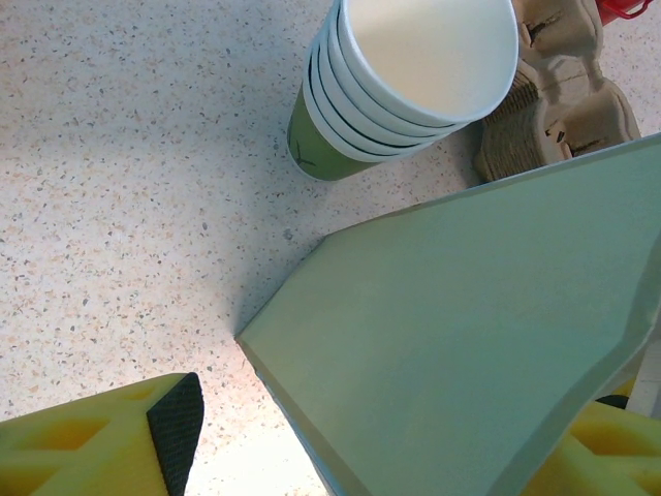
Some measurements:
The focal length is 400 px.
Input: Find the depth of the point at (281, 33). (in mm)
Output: 334 millimetres
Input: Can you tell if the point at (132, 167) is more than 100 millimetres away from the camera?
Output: yes
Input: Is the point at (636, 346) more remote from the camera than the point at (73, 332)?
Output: no
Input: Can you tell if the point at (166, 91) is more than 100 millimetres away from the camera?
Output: yes
